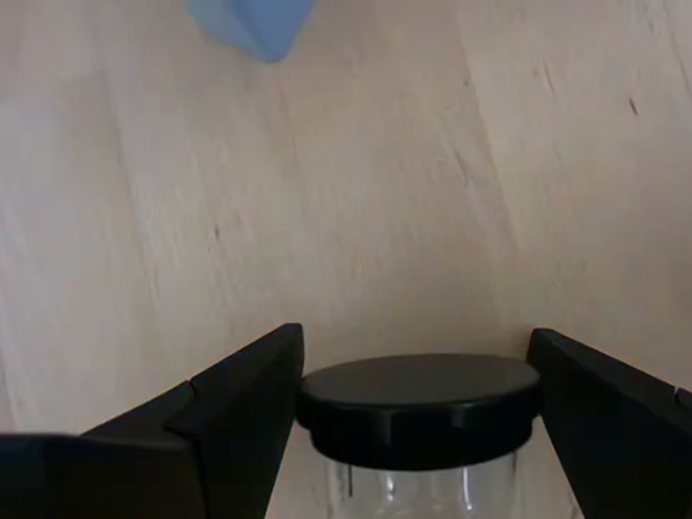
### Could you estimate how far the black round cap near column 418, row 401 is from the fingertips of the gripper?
~0.035 metres.

